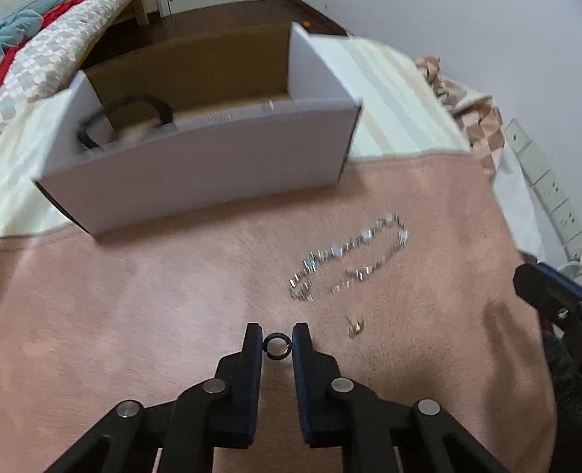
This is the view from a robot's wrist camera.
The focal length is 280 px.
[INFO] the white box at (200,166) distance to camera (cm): 14.4
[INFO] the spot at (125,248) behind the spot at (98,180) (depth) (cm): 3.9
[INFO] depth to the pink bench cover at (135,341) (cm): 13.7
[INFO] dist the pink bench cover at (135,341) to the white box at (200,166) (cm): 10.7
